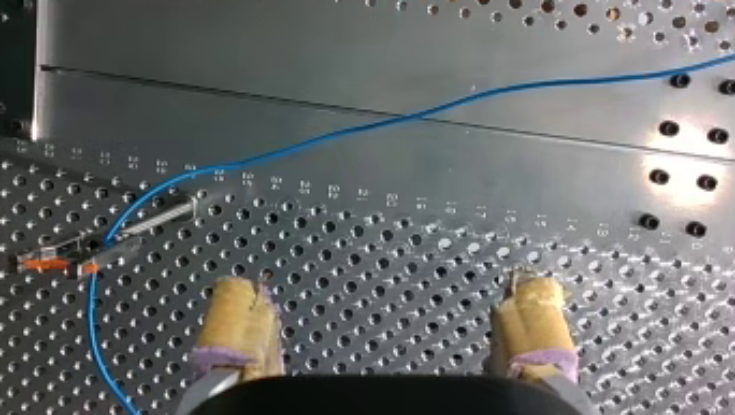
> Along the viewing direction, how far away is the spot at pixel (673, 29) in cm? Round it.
From the lens, the spot at pixel (673, 29) is about 40 centimetres away.
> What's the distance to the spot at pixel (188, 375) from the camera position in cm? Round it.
The spot at pixel (188, 375) has a depth from the camera of 47 centimetres.
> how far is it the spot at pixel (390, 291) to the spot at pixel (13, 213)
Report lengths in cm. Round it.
Going straight from the spot at pixel (390, 291) to the spot at pixel (13, 213) covers 27 centimetres.
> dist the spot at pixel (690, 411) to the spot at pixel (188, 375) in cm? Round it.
The Euclidean distance from the spot at pixel (690, 411) to the spot at pixel (188, 375) measures 35 centimetres.
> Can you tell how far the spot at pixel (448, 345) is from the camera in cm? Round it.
Seen from the camera, the spot at pixel (448, 345) lies at a depth of 45 centimetres.
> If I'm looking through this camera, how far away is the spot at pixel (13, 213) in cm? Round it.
The spot at pixel (13, 213) sits 46 centimetres from the camera.
